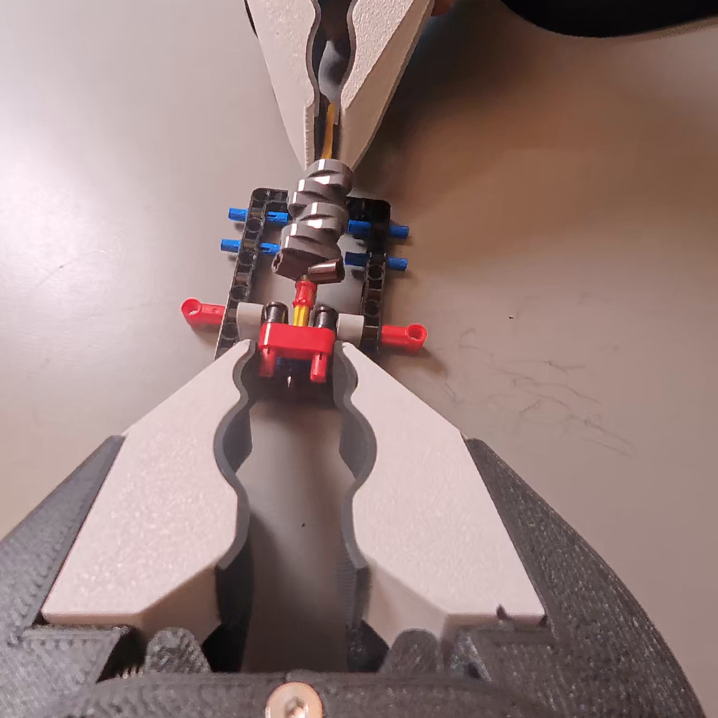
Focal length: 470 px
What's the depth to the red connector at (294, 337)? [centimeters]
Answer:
14.4 cm.
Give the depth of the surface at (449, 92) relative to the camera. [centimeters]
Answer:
24.2 cm.
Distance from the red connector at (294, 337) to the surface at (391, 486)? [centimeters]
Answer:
7.1 cm.
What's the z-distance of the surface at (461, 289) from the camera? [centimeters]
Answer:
19.3 cm.
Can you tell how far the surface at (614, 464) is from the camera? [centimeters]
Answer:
16.8 cm.
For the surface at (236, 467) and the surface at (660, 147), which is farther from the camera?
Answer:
The surface at (660, 147).
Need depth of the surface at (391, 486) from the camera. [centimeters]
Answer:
8.4 cm.
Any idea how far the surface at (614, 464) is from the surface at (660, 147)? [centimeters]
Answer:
15.4 cm.
